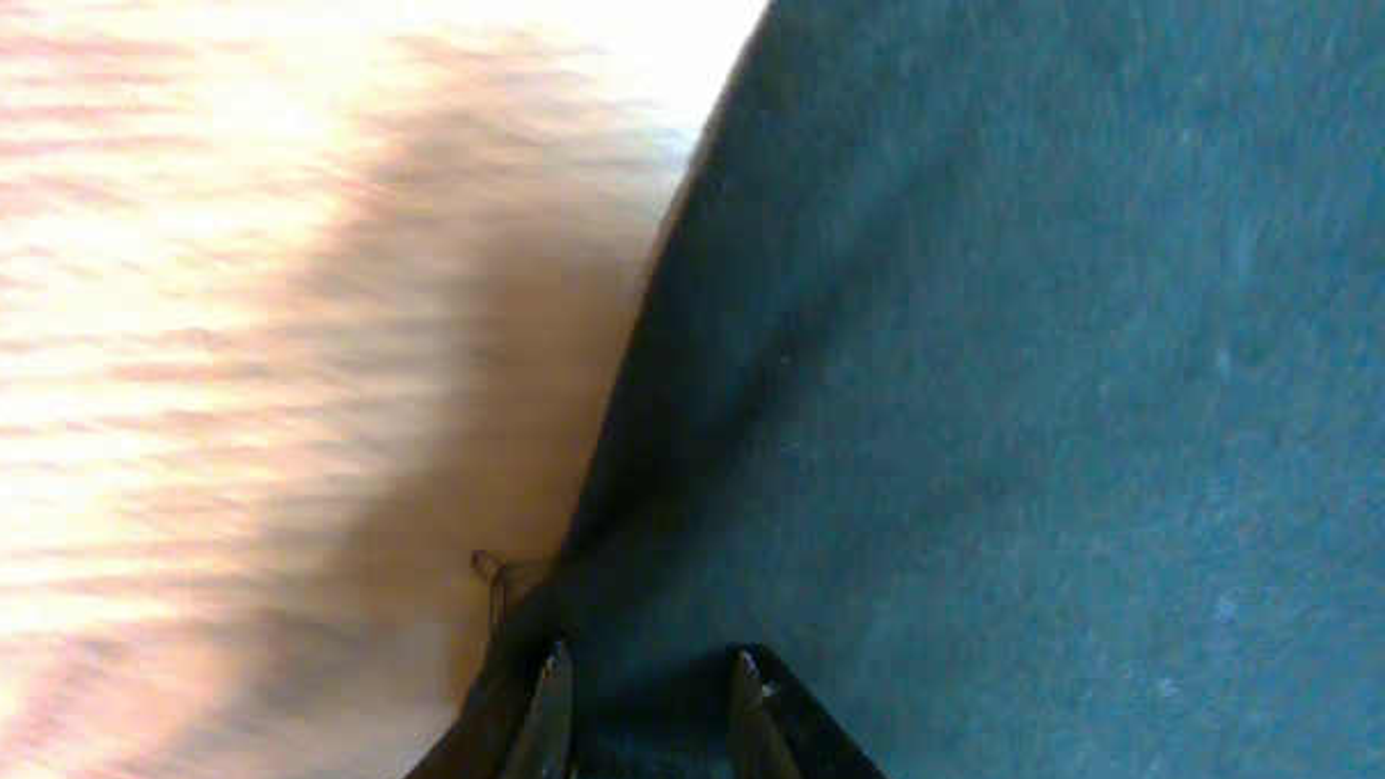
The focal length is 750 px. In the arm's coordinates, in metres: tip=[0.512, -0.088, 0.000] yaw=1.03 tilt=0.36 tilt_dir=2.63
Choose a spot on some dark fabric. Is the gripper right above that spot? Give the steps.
Dark fabric: at (990, 461)
Where the gripper would land: (647, 659)
Gap right in the image ≈ 0.047 m
Gap up in the image ≈ 0.027 m
Image right, in the arm's axes = (cos(yaw), sin(yaw)) = (cos(1.03), sin(1.03)) = (0.515, 0.857)
Image up, in the arm's axes = (-sin(yaw), cos(yaw)) = (-0.857, 0.515)
Move = gap right × image right + gap up × image up = 0.047 × (0.515, 0.857) + 0.027 × (-0.857, 0.515) = (0.001, 0.054) m
Goal = tip + move = (0.512, -0.088) + (0.001, 0.054) = (0.513, -0.034) m
Length of the move = √(0.001² + 0.054²) = 0.054 m
Lined up (within 0.02 m)? 0.054 ≥ 0.02, so no
